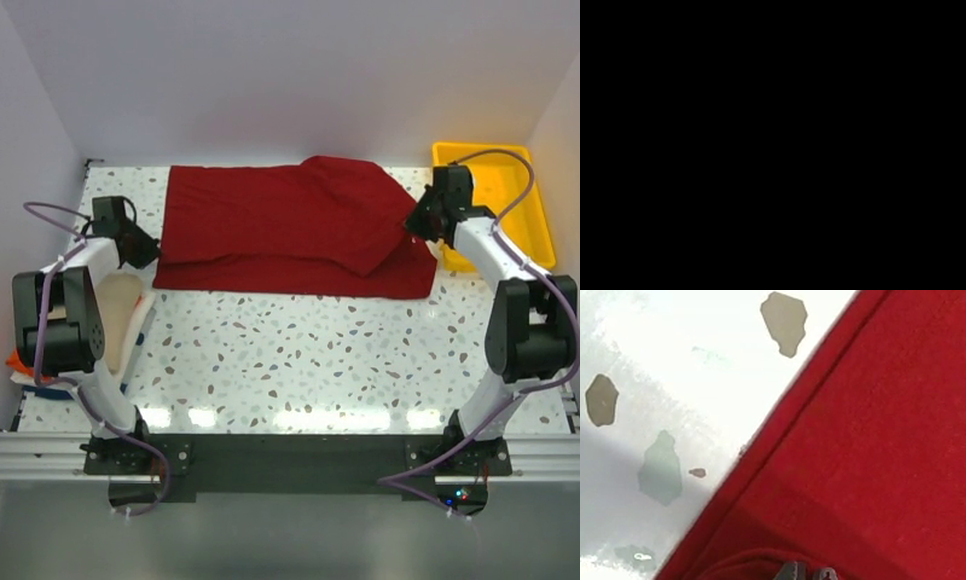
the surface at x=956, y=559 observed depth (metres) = 0.225
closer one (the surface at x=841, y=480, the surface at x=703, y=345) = surface at x=703, y=345
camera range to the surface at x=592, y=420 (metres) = 0.156
